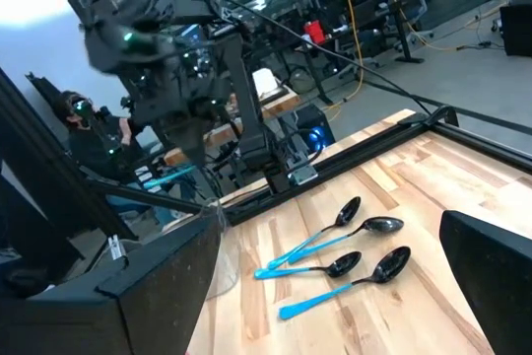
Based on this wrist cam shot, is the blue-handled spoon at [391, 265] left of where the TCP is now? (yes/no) No
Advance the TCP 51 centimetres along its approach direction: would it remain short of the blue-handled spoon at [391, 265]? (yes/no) No
